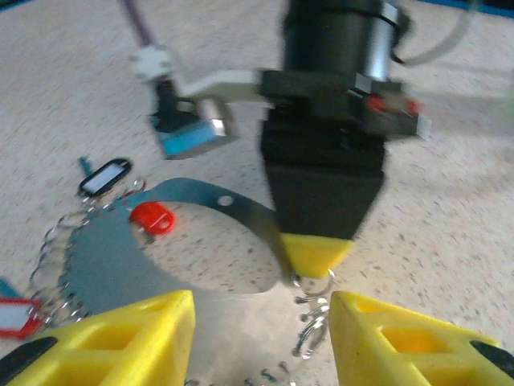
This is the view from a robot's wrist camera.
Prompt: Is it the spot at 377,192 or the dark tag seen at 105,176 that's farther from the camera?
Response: dark tag seen at 105,176

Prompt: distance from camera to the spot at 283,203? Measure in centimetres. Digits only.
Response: 15.1

